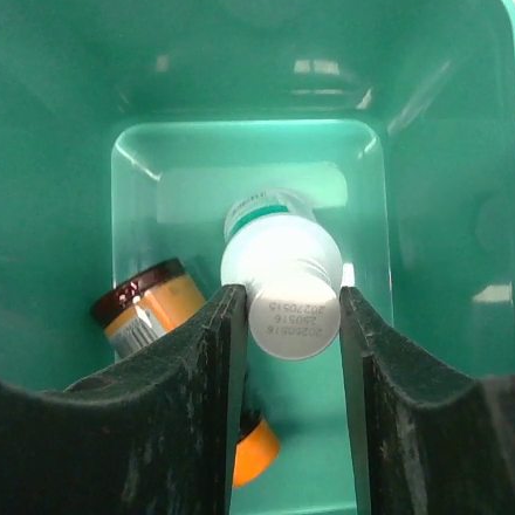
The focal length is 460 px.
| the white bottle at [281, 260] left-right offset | left: 0.003 meters |
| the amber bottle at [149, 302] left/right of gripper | left |
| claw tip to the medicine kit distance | 0.107 meters |
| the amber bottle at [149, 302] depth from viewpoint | 0.186 meters |
